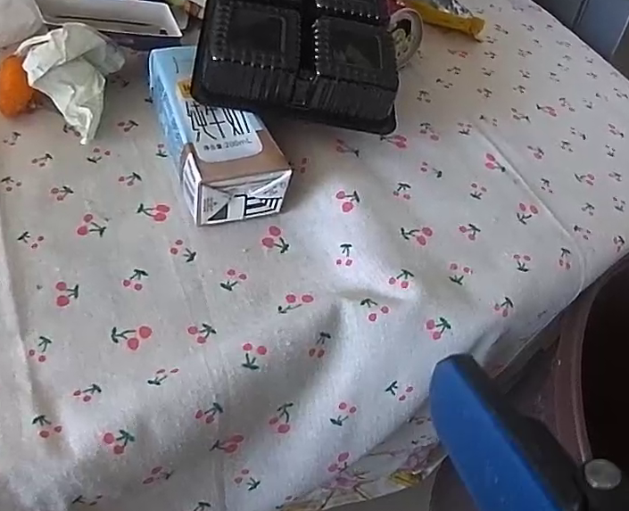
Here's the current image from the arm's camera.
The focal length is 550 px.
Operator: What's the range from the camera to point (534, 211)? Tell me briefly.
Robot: Point (534, 211) has a depth from the camera of 12.2 inches.
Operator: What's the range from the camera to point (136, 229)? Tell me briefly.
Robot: Point (136, 229) has a depth from the camera of 10.7 inches.
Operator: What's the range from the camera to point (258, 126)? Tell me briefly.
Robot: Point (258, 126) has a depth from the camera of 11.0 inches.
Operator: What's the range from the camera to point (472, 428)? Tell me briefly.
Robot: Point (472, 428) has a depth from the camera of 4.0 inches.
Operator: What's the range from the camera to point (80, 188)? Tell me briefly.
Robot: Point (80, 188) has a depth from the camera of 11.1 inches.
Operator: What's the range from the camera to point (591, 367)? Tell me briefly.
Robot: Point (591, 367) has a depth from the camera of 18.9 inches.
